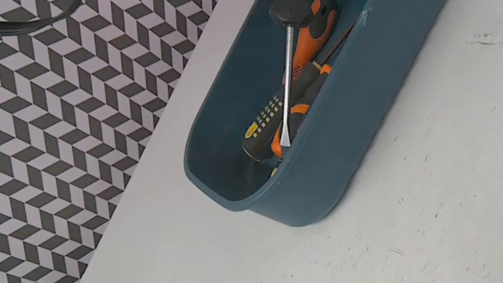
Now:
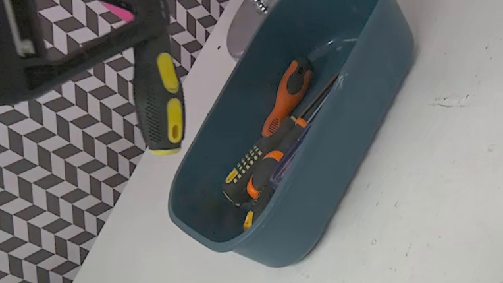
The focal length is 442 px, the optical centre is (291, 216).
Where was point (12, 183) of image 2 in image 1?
[38, 138]
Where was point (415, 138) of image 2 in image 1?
[451, 82]
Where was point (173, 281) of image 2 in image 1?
[194, 238]
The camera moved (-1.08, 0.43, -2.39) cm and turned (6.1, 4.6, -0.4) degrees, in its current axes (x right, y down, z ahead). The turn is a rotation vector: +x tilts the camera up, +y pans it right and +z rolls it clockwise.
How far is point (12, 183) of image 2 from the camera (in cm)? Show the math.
Match in image 1: (38, 138)
Lens distortion: small, but non-square pixels can throw off triangulation
Depth: about 57.7 cm
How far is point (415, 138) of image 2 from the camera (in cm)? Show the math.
Match in image 1: (451, 82)
Lens distortion: small, but non-square pixels can throw off triangulation
Depth: about 31.6 cm
